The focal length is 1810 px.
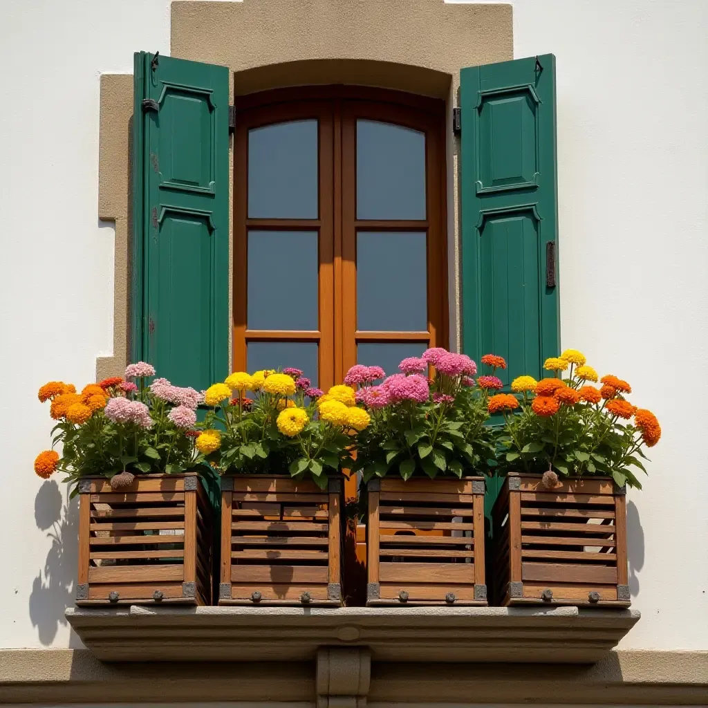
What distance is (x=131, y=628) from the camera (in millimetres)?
6816

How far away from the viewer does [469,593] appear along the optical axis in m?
6.82

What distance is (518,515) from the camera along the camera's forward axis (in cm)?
688

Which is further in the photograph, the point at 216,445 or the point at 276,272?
the point at 276,272

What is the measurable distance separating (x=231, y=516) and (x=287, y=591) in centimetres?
36

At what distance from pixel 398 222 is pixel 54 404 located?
6.43ft

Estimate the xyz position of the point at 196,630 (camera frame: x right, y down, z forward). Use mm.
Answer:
(-592, 1039, 6828)

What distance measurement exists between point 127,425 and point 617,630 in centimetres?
202

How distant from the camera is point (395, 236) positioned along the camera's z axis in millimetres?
8211

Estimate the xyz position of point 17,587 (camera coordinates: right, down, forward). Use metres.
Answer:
(-1.36, 0.94, 7.33)

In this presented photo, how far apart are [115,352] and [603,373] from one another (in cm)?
206

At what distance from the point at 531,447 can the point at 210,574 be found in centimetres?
135

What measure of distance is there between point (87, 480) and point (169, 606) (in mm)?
597

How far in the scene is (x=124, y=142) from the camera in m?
7.86

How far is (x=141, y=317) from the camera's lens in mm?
7492

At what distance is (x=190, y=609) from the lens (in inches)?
265

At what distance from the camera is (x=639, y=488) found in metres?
7.11

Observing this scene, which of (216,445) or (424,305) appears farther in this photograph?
(424,305)

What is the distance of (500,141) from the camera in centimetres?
786

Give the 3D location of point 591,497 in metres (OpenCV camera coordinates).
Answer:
(0.91, 0.55, 6.96)

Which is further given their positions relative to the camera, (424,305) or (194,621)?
(424,305)
